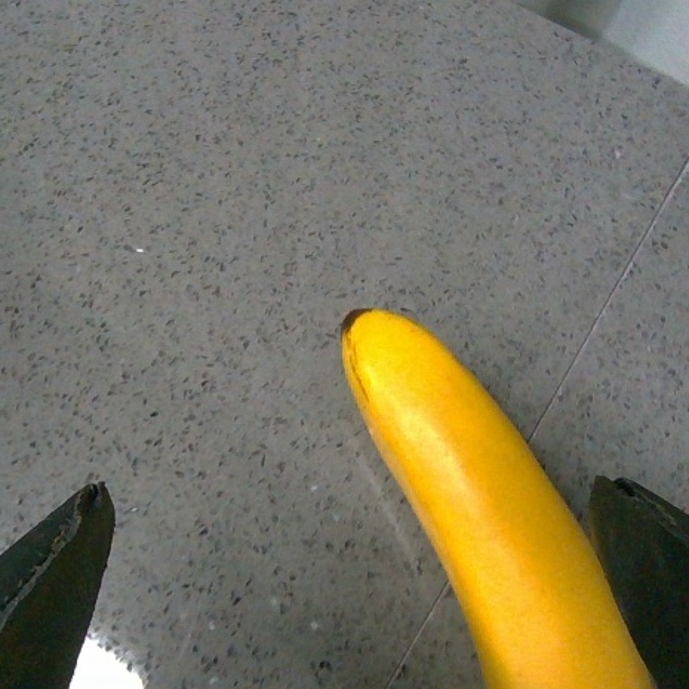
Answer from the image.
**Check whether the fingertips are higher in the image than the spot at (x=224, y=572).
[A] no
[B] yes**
B

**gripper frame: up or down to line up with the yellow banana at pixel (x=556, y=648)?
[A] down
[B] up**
A

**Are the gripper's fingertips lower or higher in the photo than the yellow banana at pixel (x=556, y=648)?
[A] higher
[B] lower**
A

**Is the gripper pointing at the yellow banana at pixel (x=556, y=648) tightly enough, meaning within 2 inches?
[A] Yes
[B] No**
B

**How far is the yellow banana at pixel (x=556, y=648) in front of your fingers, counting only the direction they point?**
0.5 inches

